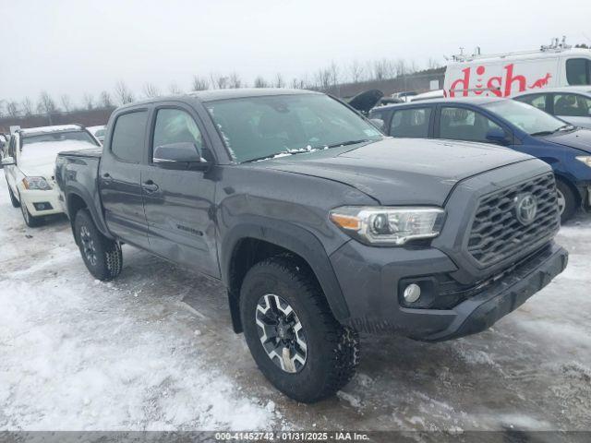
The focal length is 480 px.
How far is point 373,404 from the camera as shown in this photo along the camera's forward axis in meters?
2.92

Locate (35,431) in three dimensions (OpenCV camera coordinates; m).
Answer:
(-1.59, 1.28, 2.95)

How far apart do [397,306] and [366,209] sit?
0.50 m

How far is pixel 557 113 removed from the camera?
8555 millimetres

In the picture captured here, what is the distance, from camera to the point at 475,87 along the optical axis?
12875mm

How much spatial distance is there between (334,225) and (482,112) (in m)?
4.73

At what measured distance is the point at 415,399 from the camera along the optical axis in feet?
9.66

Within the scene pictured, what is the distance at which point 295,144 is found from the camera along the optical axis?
355cm

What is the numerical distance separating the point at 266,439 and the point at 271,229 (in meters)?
1.18

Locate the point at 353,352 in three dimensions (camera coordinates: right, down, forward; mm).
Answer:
(329, 744, 2750)

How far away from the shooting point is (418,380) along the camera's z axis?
3129mm

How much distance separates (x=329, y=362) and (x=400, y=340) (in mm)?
1194

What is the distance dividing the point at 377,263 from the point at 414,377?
123 centimetres

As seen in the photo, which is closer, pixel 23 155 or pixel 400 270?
pixel 400 270

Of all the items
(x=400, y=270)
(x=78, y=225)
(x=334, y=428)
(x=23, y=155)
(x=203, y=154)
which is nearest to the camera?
(x=400, y=270)

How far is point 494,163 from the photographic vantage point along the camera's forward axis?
2781 millimetres

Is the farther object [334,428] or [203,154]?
[203,154]

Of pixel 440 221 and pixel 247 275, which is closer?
pixel 440 221

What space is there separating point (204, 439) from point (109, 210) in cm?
277

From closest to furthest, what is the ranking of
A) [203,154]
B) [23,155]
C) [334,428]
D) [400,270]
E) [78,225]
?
1. [400,270]
2. [334,428]
3. [203,154]
4. [78,225]
5. [23,155]

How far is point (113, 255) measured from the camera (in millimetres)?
5348

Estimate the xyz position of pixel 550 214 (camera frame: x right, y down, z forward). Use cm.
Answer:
(159, -4, 300)

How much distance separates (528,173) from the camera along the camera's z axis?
2824 millimetres
